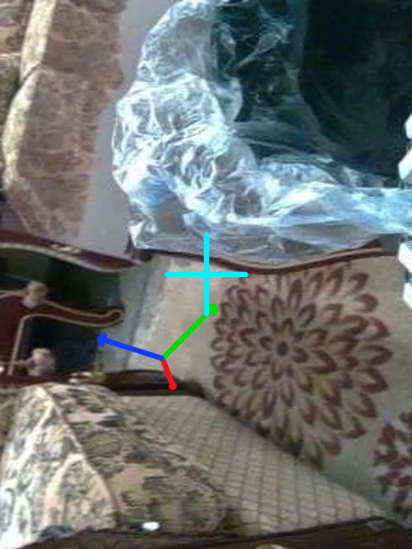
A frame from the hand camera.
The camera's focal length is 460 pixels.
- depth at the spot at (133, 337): 192.0 centimeters
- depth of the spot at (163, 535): 69.5 centimeters
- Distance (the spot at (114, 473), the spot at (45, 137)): 77.0 centimeters
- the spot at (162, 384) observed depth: 137.6 centimeters
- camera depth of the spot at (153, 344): 176.6 centimeters
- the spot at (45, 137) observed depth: 112.5 centimeters
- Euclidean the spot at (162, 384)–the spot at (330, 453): 45.7 centimeters
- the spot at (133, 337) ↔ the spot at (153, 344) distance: 17.1 centimeters
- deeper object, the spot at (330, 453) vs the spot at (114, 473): The spot at (330, 453)
